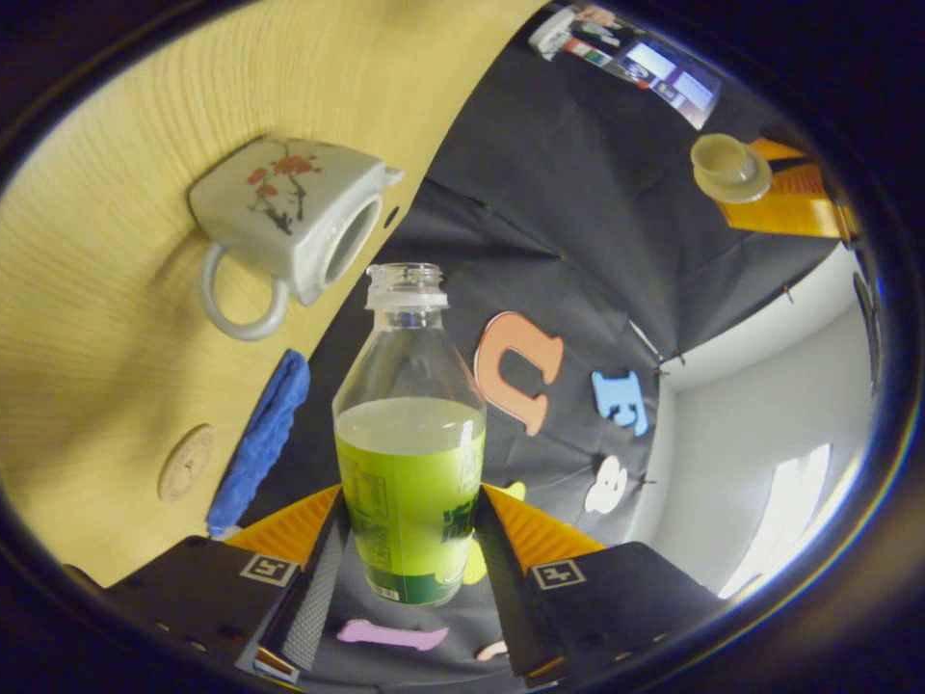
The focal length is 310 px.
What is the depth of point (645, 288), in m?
0.979
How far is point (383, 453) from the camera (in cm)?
10.1
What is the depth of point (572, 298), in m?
0.994
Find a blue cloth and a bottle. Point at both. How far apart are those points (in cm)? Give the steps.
Blue cloth: pixel (265, 437), depth ≈ 45.2 cm
Bottle: pixel (410, 403), depth ≈ 10.8 cm
Difference across the image ≈ 29.0 cm
Depth difference = 45.2 - 10.8 = 34.4 cm
Distance = √(difference across the image² + depth difference²) = √(29.0² + 34.4²) = 45.0 cm
